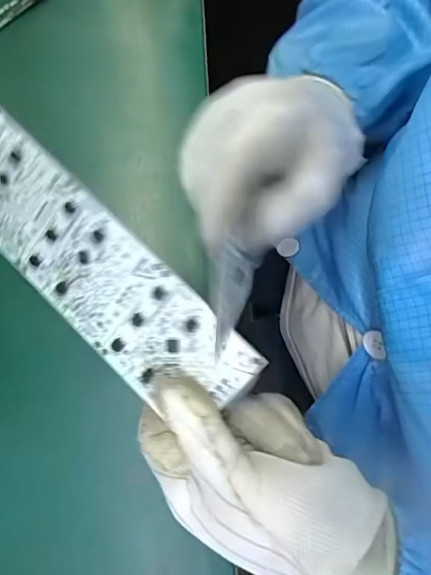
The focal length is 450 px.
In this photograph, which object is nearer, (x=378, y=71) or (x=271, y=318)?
(x=378, y=71)

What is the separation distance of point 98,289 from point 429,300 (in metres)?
0.174

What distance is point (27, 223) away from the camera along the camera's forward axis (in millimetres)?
258

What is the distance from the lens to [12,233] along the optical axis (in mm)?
263

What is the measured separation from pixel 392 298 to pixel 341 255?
0.304 feet

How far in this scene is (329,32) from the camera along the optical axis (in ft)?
0.902

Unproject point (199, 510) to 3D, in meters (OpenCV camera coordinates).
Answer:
(-0.009, 0.106, 0.227)

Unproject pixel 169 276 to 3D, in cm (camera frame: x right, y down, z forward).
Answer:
(-2.5, -0.6, 23.5)

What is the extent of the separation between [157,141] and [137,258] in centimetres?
12.3

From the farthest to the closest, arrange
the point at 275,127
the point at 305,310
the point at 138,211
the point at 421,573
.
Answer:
the point at 305,310 > the point at 138,211 > the point at 421,573 > the point at 275,127

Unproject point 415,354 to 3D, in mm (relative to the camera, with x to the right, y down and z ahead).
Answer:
(99, 32, 229)

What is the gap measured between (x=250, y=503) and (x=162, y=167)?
0.221 metres

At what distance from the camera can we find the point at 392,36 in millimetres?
263

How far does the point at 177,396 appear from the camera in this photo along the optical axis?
230 mm

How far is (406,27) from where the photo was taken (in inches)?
10.92

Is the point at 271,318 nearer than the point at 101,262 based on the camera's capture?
No

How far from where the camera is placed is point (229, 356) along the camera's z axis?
0.759ft

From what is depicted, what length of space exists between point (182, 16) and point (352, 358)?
29.9 centimetres

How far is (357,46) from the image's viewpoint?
0.854ft

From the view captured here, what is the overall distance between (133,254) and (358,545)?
175 millimetres

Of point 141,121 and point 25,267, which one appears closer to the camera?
point 25,267

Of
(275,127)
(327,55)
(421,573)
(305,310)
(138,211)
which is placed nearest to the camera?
(275,127)

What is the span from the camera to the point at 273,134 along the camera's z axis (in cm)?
19.6
